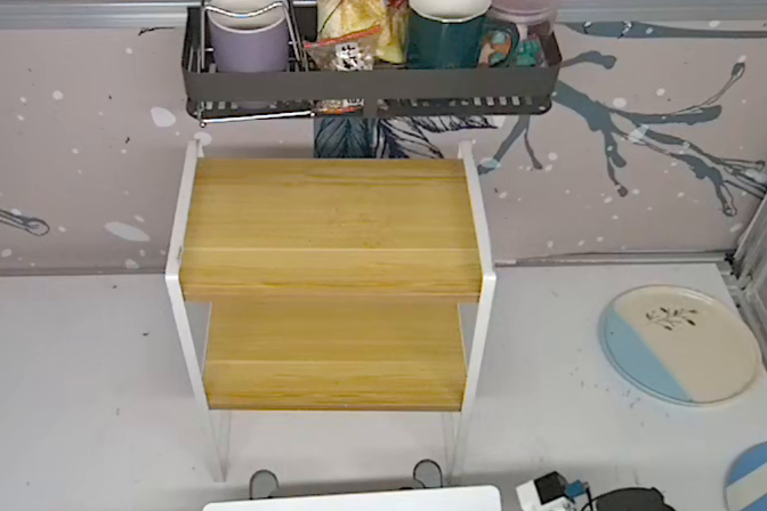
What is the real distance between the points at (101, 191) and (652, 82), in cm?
76.0
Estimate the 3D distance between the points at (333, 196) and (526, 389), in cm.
41.6
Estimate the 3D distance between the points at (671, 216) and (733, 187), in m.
0.091
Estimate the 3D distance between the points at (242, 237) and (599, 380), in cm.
56.2
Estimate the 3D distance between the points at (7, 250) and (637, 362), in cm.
92.4
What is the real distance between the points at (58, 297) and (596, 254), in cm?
82.0
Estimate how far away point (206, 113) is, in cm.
90.3
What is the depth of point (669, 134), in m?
1.141
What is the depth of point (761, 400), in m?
1.086
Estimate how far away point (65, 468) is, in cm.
100.5
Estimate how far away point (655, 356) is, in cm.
112.0
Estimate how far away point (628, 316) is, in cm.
116.5
